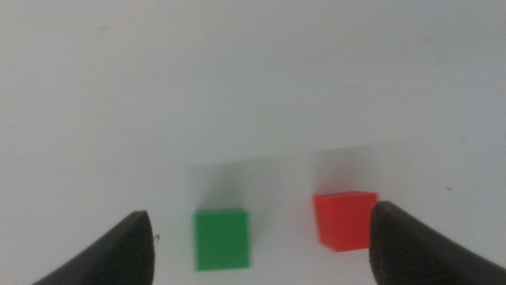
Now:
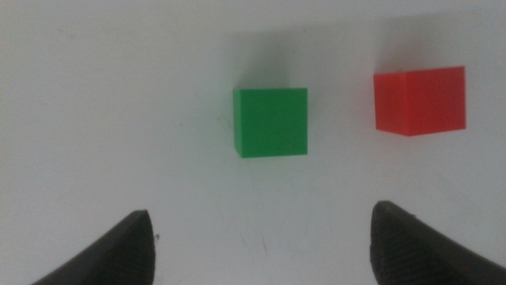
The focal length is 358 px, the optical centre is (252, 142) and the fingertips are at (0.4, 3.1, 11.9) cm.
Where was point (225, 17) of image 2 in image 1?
[189, 154]
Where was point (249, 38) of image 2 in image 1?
[208, 170]
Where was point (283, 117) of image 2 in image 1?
[230, 236]
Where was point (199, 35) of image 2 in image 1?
[169, 169]
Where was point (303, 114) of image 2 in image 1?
[246, 233]
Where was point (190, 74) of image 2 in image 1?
[160, 199]
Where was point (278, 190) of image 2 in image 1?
out of view
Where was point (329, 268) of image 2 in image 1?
out of view
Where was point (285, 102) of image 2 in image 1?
[231, 224]
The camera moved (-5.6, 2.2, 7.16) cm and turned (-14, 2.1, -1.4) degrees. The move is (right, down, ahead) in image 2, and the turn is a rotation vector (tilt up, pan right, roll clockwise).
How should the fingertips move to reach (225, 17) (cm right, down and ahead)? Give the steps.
In image 1: (189, 154)
Lens distortion: small
With the camera's turn undone = (189, 154) rotated by (14, -2.1, 1.4) degrees = (175, 63)
Shift in x = 175 − 225 = -50 px
Pixels from centre = 175 − 252 = -77 px
Depth = (focal length × move right − pixels from centre × move ahead) / shift = (358 × (-5.6) − (-77) × 7.16) / (-50) = (-2004.8 − (-551.32)) / (-50) = -1453.48 / (-50) = 29.1 cm
Right of the camera = (x − centre x) × depth / focal length = (225 − 252) × 29.1 / 358 = -2.2 cm
Down from the camera = (y − centre y) × depth / focal length = (17 − 142) × 29.1 / 358 = -10.2 cm
From the fingertips = (right, down, depth) − fingertips = (-2.2, -10.2, 29.1) − (0.4, 3.1, 11.9) = (-2.6, -13.3, 17.2) cm
Between the fingers? no
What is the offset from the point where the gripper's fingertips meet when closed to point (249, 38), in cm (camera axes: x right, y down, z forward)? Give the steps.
In image 1: (208, 170)
Lens distortion: small
With the camera's turn undone = (208, 170) rotated by (14, -2.1, 1.4) degrees = (194, 81)
Shift in x = 194 − 249 = -55 px
Pixels from centre = 194 − 252 = -58 px
Depth = (focal length × move right − pixels from centre × move ahead) / shift = (358 × (-5.6) − (-58) × 7.16) / (-55) = (-2004.8 − (-415.28)) / (-55) = -1589.52 / (-55) = 28.9 cm
Right of the camera = (x − centre x) × depth / focal length = (249 − 252) × 28.9 / 358 = -0.2 cm
Down from the camera = (y − centre y) × depth / focal length = (38 − 142) × 28.9 / 358 = -8.4 cm
From the fingertips = (right, down, depth) − fingertips = (-0.2, -8.4, 28.9) − (0.4, 3.1, 11.9) = (-0.6, -11.5, 17.0) cm
Between the fingers? no
